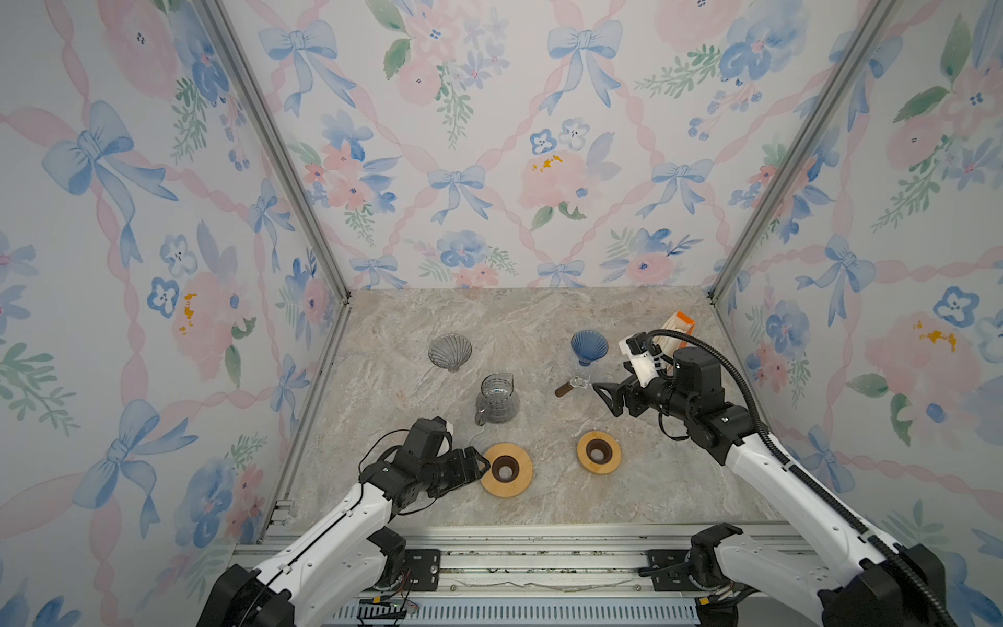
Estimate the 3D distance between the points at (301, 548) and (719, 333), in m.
1.12
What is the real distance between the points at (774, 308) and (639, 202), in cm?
44.5
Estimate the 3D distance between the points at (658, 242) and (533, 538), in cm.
85.3
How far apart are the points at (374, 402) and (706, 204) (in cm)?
100.7
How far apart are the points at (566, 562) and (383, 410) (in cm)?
53.9
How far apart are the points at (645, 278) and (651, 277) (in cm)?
1.6
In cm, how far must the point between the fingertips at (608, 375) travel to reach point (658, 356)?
14.7
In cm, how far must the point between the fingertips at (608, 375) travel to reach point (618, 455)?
21.1
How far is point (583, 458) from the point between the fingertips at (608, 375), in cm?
21.3
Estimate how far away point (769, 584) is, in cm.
55.0
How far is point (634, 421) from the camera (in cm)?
95.9
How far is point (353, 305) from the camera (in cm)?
121.0
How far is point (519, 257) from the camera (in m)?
1.17
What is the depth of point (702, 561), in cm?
66.2
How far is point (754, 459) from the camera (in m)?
0.52
